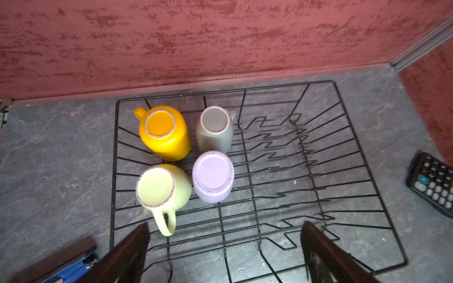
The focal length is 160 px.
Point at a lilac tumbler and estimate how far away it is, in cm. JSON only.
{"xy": [213, 172], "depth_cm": 22.6}
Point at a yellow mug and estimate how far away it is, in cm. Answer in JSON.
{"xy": [162, 130], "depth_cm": 27.0}
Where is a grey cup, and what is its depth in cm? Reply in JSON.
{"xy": [214, 125], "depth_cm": 27.6}
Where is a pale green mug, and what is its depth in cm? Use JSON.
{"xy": [164, 186], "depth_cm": 24.1}
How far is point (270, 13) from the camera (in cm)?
31.5
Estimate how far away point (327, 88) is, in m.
0.482
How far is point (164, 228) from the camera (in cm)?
25.7
